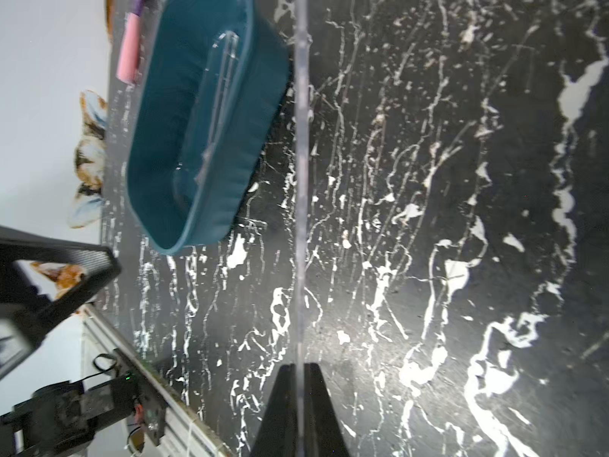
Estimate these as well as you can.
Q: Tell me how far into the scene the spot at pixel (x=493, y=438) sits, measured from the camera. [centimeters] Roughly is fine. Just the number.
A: 16
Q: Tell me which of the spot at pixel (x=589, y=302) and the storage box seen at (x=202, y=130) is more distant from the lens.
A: storage box seen at (x=202, y=130)
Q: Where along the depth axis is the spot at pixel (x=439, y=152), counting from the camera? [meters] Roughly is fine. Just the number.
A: 0.18
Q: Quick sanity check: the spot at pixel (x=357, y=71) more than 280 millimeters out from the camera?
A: No.
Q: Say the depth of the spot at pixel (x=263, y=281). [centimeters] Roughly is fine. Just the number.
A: 28
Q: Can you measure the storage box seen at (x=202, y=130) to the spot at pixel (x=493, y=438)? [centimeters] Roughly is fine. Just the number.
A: 40
